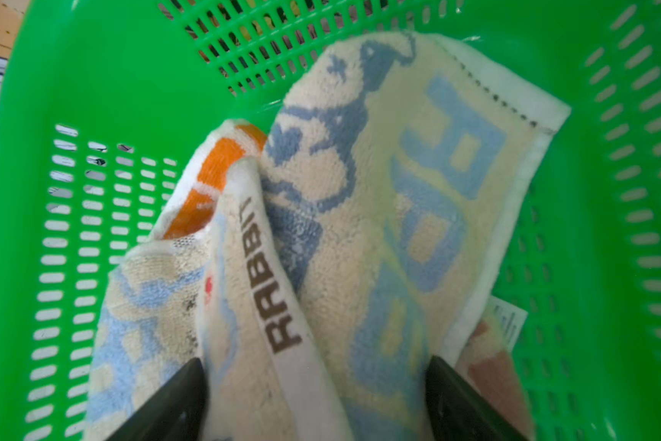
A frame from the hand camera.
Input: To hold on to the part of the green basket seen at (74, 82) with a single half-width crop, which side should I cut away, left or right?
Output: Right.
Input: Suppose the photo fades out column by column, beginning on the right. Is the green basket seen at (74, 82) gone before the middle of the picture?
Output: No.
